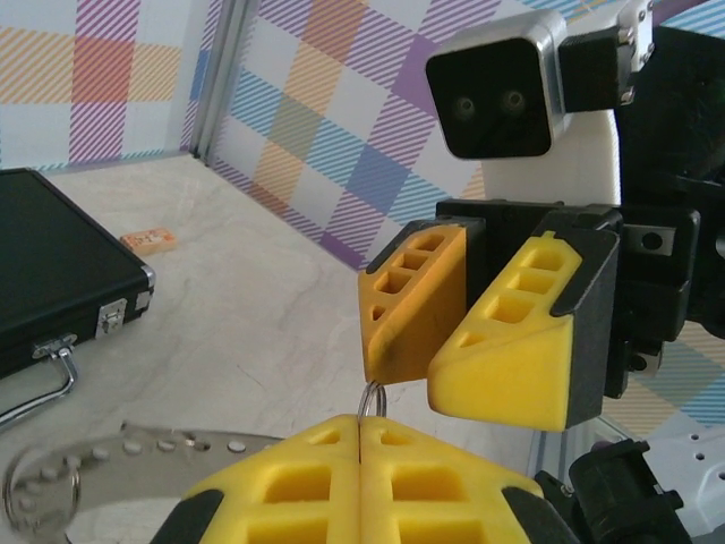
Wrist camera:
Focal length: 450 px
I need to know: is the spot at [467, 170] nearer the camera than the spot at [52, 520] is? True or false? Answer: false
What distance is the spot at [466, 334] from the camera at? Tell me briefly. Answer: Maybe 11.5 centimetres.
Estimate, in the real 3D scene, the distance from the spot at [466, 334] to the spot at [52, 520]. Tell me briefly. Answer: Looks like 33.5 centimetres.
How far does the spot at [279, 253] lie from the point of view of this shot? Answer in a sentence. Answer: The camera is 66.9 centimetres from the spot at [279, 253].
Okay, the spot at [42, 527] versus the spot at [93, 136]: which one's closer to the camera? Answer in a sentence. Answer: The closer one is the spot at [42, 527].
